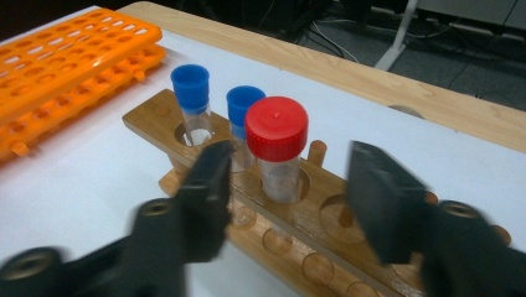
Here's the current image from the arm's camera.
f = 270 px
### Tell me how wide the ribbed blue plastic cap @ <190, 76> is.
approx. 1.4 centimetres

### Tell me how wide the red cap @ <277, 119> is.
approx. 1.9 centimetres

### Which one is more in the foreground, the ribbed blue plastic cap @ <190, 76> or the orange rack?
the ribbed blue plastic cap

